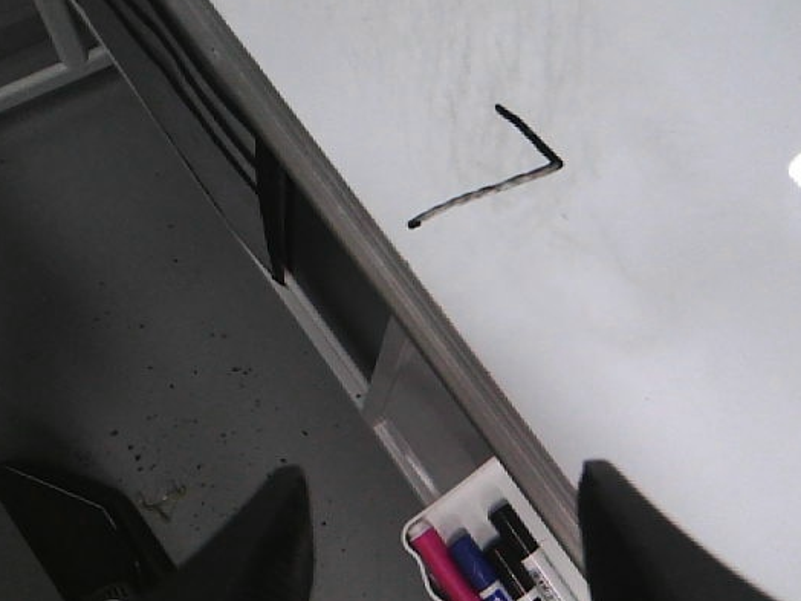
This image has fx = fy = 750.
Question: If I want the fingers aimed exactly at the marker near column 479, row 572, how do I shift them without going forward?
Answer: right 0.7 inches and down 8.8 inches

Question: Along the gripper's pointing direction, would the marker near column 479, row 572 lie beyond a 8 inches advance? Reply YES or NO.
Answer: YES

